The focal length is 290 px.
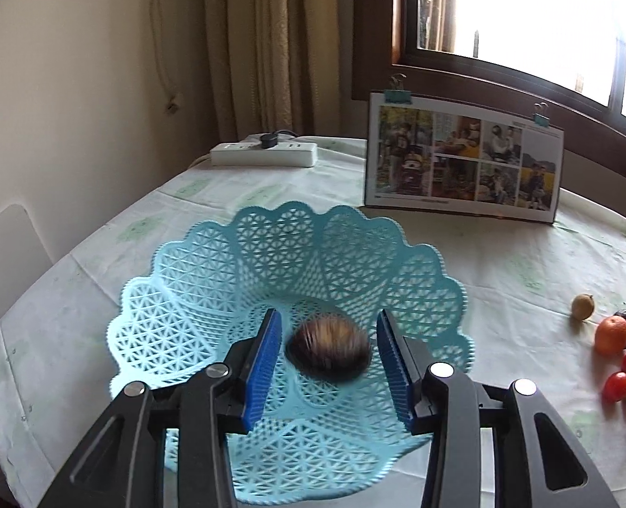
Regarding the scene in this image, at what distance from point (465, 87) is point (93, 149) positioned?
0.924 m

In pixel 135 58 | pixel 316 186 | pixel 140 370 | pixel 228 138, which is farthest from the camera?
pixel 228 138

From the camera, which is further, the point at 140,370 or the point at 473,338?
the point at 473,338

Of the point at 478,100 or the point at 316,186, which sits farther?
the point at 478,100

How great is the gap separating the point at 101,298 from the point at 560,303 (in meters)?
0.458

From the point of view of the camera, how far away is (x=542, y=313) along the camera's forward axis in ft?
0.640

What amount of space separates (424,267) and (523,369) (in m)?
0.116

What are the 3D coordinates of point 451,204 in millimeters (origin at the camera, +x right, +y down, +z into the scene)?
(172, -62, 323)

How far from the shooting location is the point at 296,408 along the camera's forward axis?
0.505 feet

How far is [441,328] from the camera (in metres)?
0.152

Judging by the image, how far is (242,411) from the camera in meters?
0.066

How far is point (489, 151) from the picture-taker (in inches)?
11.47

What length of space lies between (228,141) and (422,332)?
0.784m

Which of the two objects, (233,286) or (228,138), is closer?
(233,286)

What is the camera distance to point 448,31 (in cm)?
60.9

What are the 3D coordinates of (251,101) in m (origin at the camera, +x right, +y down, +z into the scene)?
(-0.173, -0.418, 0.696)

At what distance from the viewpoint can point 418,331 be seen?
0.553 ft

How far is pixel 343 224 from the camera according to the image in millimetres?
232

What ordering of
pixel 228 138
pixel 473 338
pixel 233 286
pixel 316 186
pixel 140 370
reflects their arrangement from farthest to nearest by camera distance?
pixel 228 138
pixel 316 186
pixel 233 286
pixel 473 338
pixel 140 370

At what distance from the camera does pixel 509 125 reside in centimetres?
27.3

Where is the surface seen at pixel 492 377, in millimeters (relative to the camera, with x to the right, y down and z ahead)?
(126, 90, 159)

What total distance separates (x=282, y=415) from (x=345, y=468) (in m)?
0.063

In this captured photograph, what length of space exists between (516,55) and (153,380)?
106.8cm
